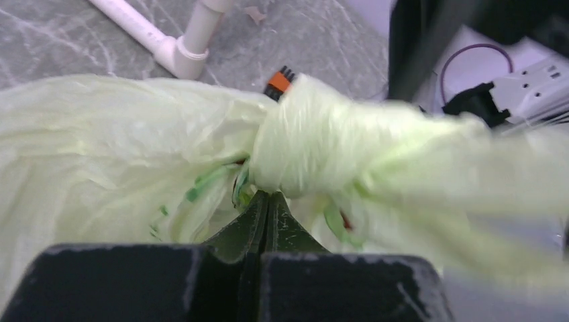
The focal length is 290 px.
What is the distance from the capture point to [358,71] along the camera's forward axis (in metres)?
0.546

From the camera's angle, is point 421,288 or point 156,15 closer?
point 421,288

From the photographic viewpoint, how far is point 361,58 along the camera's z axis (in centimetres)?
57.1

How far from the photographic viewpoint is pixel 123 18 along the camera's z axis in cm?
31.1

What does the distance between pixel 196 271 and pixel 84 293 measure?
0.46 inches

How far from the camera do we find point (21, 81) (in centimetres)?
25.6

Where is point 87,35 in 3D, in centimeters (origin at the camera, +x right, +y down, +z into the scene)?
(-20.9, -13.6, 30.5)

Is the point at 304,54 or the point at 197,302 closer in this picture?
the point at 197,302

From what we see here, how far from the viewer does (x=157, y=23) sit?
357 mm

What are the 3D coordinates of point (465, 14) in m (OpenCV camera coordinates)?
(0.072, -0.059, 0.114)

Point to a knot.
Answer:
(315,144)

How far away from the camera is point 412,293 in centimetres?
3.1

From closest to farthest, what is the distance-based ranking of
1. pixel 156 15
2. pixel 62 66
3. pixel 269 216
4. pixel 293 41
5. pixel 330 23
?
1. pixel 269 216
2. pixel 62 66
3. pixel 156 15
4. pixel 293 41
5. pixel 330 23

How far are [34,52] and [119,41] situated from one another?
78 mm

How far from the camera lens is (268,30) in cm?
46.1

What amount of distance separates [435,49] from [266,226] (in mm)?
100

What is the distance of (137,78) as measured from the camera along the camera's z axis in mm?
315

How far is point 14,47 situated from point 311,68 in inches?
14.34
